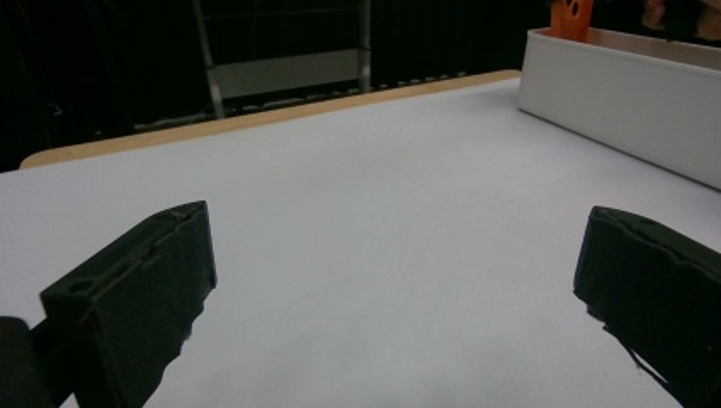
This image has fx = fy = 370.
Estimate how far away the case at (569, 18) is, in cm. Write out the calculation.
True size ≈ 4.0 cm
Edge pixels: (551, 16), (588, 21)
Apparent size = √((588 − 551)² + (21 − 16)²) = 37 px
Depth = focal length × true size ÷ apparent size = 370 × 4.0 ÷ 37 = 40.0 cm
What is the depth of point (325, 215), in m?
0.292
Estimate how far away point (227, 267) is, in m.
0.243
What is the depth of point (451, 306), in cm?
21.8
